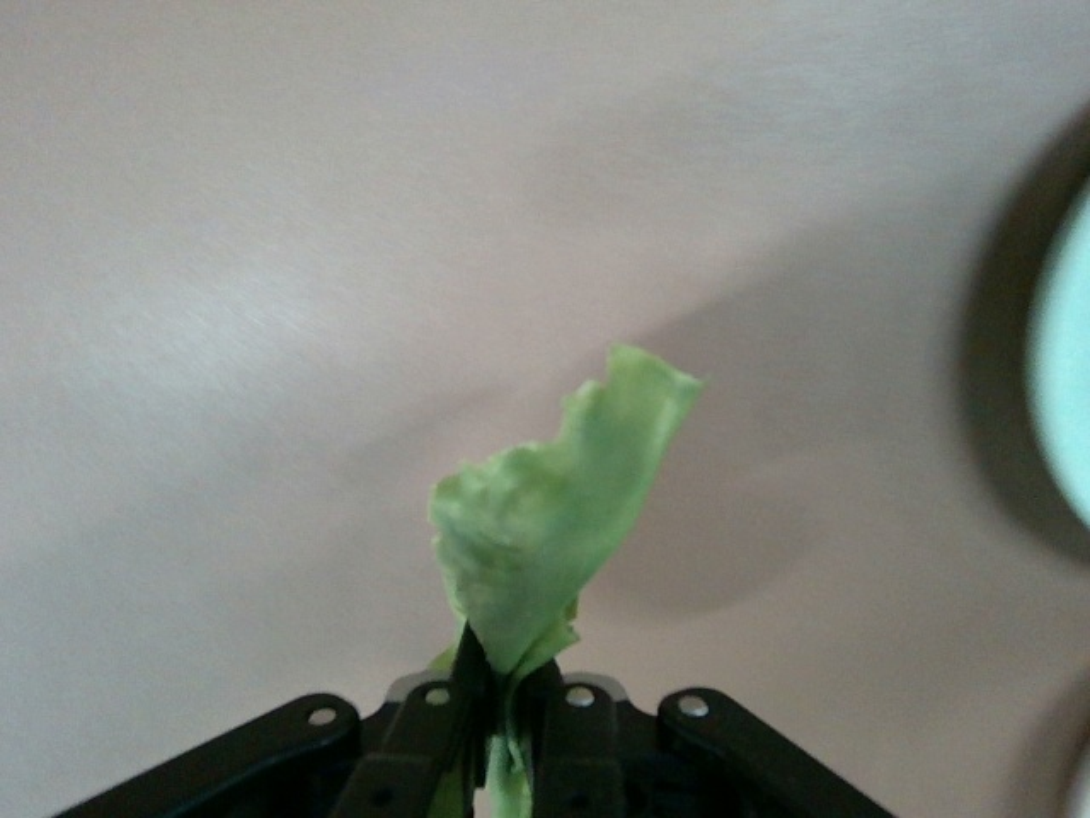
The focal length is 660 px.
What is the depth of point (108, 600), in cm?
25.6
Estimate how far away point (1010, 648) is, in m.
0.26
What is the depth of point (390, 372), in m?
0.23
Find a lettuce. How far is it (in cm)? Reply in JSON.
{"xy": [528, 520], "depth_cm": 13.8}
